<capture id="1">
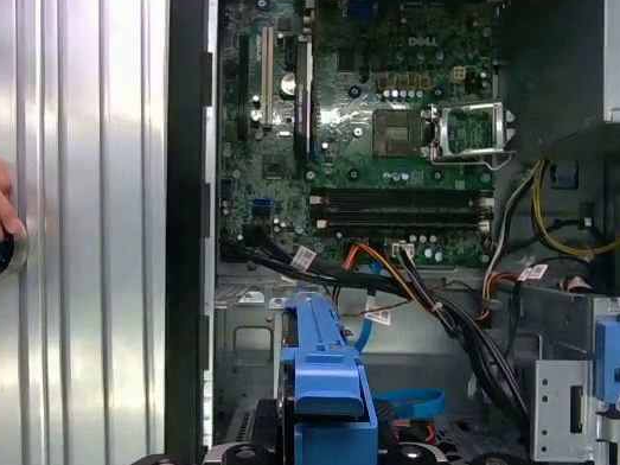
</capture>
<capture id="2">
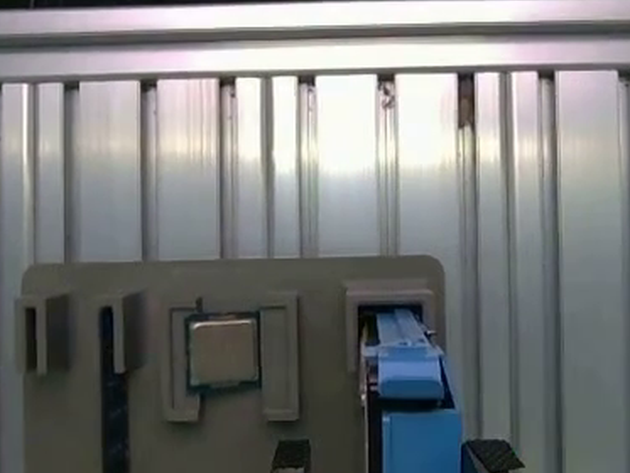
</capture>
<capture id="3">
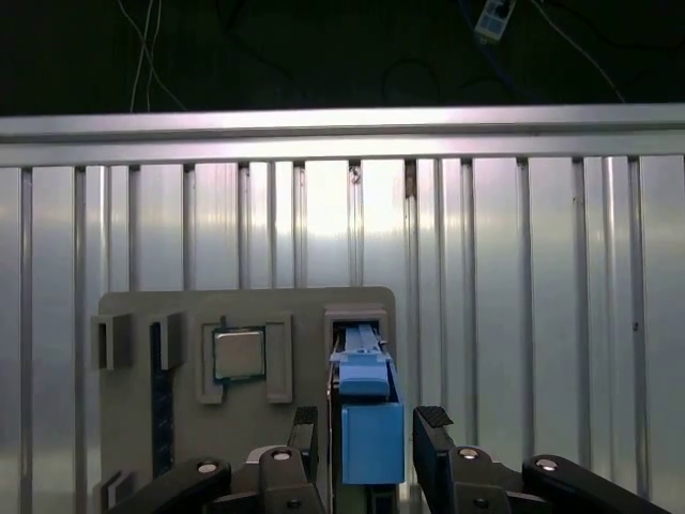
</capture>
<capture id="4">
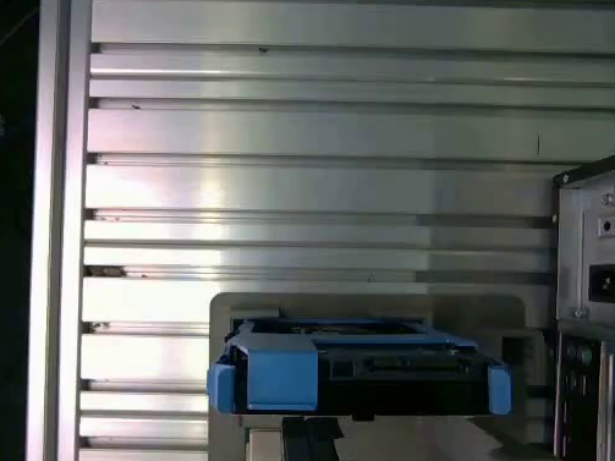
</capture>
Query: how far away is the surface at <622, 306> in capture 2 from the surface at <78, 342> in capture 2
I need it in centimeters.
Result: 26.9 centimetres
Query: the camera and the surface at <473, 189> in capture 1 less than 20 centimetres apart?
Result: no
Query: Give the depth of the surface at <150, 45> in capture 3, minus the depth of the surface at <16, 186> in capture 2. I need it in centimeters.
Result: 79.2 centimetres
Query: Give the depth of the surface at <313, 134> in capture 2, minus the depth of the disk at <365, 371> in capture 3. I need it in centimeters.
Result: 19.5 centimetres
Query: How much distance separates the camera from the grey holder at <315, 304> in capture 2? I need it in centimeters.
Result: 32.7 centimetres
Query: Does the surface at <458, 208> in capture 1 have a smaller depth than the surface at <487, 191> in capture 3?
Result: no
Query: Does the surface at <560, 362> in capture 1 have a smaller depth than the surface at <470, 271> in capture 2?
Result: yes
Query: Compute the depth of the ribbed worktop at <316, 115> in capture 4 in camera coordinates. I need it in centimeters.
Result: 35.3 centimetres
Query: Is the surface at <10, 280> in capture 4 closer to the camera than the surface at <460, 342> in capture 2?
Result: no
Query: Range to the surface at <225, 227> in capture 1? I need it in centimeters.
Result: 41.4 centimetres
